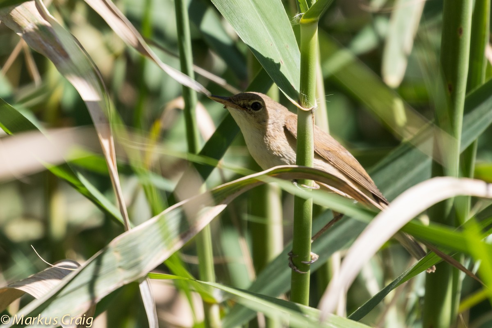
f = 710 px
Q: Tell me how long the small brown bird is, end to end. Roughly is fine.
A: 13 centimeters
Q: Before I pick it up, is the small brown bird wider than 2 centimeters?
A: yep
